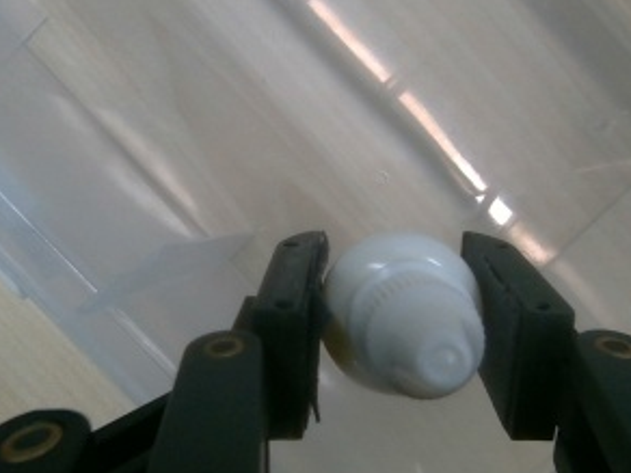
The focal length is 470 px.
### In this image, which is closer: the small bottle located at (x=405, y=312) or the point at (x=446, y=24)?
In this photo, of the small bottle located at (x=405, y=312) and the point at (x=446, y=24), the one closer to the camera is the small bottle located at (x=405, y=312).

### Compute the depth of the point at (x=219, y=55) in camera coordinates.
In camera coordinates, the point at (x=219, y=55) has a depth of 192 millimetres.

### Give the depth of the point at (x=150, y=72) relative to the camera.
Relative to the camera, the point at (x=150, y=72) sits at a depth of 195 millimetres.

### Determine whether the point at (x=106, y=59) is located at a distance greater than 400 millimetres from the camera.
nope

### Give me the depth of the point at (x=578, y=262).
The scene depth at the point at (x=578, y=262) is 186 millimetres.

### Compute the depth of the point at (x=303, y=33) in camera coordinates.
Seen from the camera, the point at (x=303, y=33) lies at a depth of 189 millimetres.

### what's the real distance the small bottle located at (x=405, y=312) to the point at (x=578, y=262)
The segment joining the small bottle located at (x=405, y=312) and the point at (x=578, y=262) has a length of 146 millimetres.

### camera to the point at (x=16, y=33) distance pls
The distance between the lens and the point at (x=16, y=33) is 199 millimetres.

